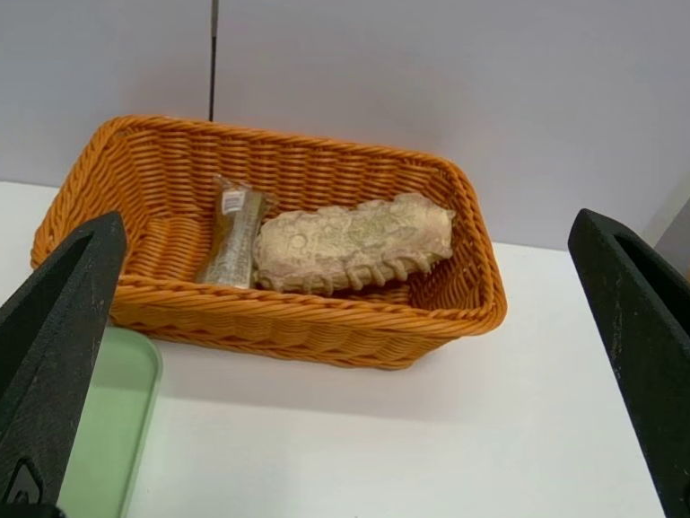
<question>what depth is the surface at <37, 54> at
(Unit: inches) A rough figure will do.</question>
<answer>17 in or so.</answer>
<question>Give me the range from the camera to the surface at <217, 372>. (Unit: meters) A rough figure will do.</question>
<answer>Maybe 0.40 m.</answer>
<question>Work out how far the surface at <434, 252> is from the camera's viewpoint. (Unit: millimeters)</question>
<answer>The surface at <434, 252> sits about 420 mm away.</answer>
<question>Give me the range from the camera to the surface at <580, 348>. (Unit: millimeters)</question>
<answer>Roughly 491 mm from the viewpoint.</answer>
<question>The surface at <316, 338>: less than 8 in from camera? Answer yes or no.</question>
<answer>No.</answer>
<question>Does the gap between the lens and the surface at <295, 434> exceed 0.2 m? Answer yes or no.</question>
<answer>Yes.</answer>
